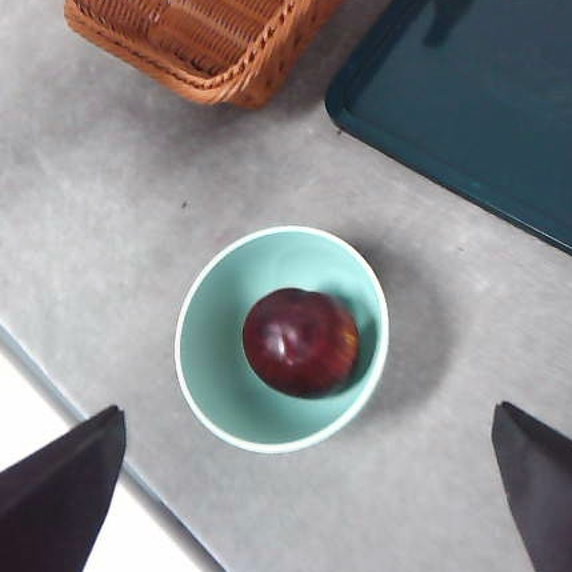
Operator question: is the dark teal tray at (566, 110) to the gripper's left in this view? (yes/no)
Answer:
no
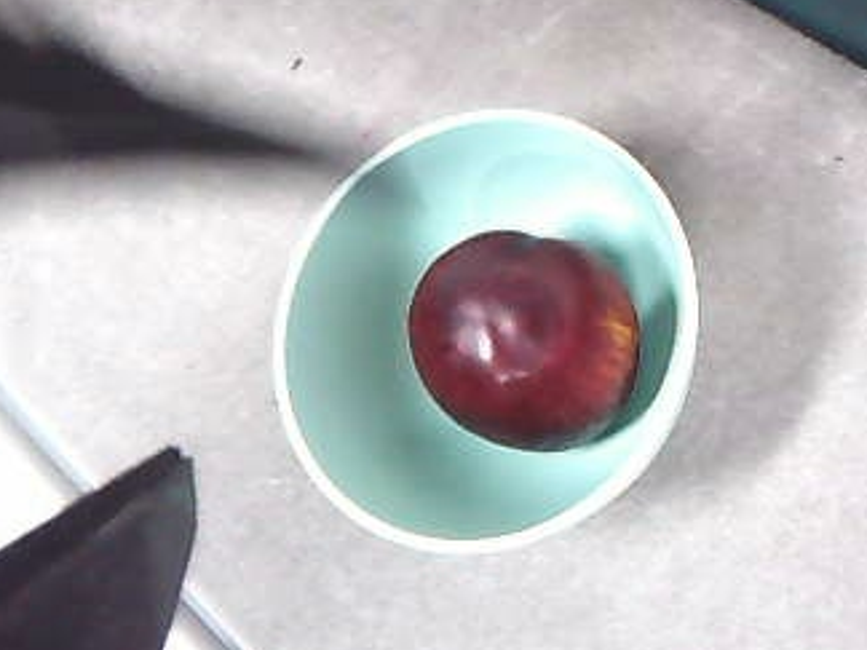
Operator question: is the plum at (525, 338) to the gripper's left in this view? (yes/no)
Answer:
yes
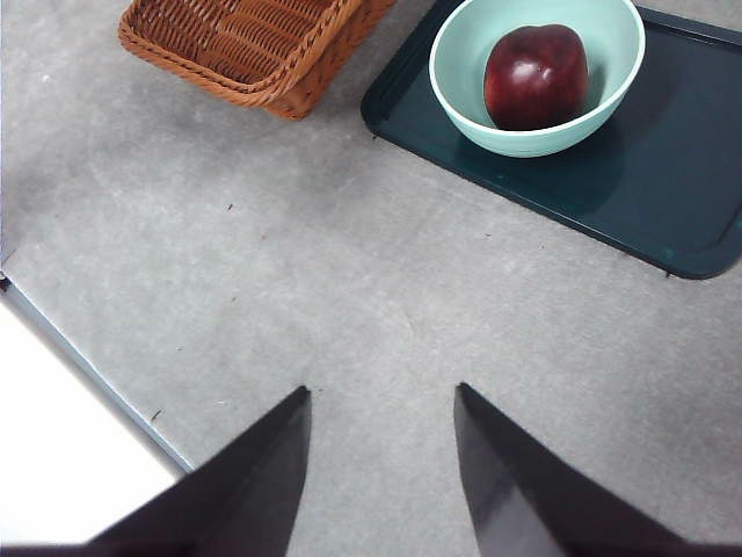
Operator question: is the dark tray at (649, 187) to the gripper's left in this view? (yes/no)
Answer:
no
